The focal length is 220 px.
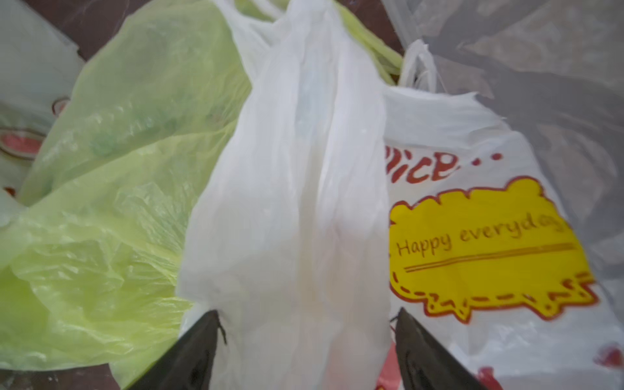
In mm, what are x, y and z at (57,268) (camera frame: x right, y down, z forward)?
(-145, 39, 128)

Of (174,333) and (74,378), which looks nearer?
(174,333)

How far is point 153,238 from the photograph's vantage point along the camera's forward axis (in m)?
0.133

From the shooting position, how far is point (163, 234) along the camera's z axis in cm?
13.2

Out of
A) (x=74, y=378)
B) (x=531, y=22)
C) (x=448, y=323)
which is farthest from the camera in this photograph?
(x=531, y=22)

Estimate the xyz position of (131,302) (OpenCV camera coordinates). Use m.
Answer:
(-0.114, 0.065, 0.143)

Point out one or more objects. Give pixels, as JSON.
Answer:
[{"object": "white bag", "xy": [287, 202]}]

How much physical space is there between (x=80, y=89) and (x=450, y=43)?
376 mm

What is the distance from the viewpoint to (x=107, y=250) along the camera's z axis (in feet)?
0.444

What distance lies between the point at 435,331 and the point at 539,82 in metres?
0.256

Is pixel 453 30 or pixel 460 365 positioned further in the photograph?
pixel 453 30

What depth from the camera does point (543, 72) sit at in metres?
0.211

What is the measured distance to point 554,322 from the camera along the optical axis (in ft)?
0.334

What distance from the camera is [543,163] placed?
0.236 m

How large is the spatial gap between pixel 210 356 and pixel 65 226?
0.113m

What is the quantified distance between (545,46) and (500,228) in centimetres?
20.3

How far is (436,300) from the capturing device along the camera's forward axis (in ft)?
0.407

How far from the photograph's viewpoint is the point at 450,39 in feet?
0.908
